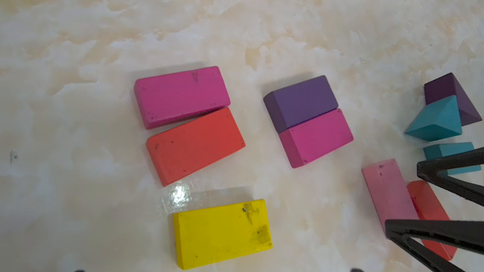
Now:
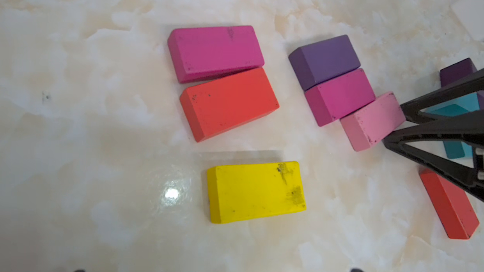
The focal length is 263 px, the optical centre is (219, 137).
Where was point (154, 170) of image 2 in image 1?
[120, 218]
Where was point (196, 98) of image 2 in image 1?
[159, 147]
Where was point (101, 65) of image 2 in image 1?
[67, 120]
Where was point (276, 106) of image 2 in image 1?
[243, 145]
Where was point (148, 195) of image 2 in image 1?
[114, 244]
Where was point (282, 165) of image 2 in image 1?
[248, 205]
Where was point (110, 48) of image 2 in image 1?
[76, 102]
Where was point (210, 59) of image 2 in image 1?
[174, 105]
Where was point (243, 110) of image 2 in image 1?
[208, 153]
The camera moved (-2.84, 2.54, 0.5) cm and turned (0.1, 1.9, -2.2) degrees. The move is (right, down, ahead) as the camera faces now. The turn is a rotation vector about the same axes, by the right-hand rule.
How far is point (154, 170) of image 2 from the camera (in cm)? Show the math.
Match in image 1: (120, 218)
Lens distortion: small, but non-square pixels can throw off triangulation
Depth ≈ 14.8 cm
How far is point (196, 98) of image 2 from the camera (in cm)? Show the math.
Match in image 1: (159, 147)
Lens distortion: small
With the camera's turn undone = (159, 147) rotated by (-0.1, -1.9, 2.2) degrees = (149, 145)
Disparity in x = 149 - 196 = -47 px
Pixels from centre = 149 - 219 = -70 px
Depth = (focal length · move right - pixels from centre · move ahead) / disparity = (263 · (-2.84) - (-70) · 0.5) / (-47) = (-746.92 - (-35)) / (-47) = -711.92 / (-47) = 15.1 cm
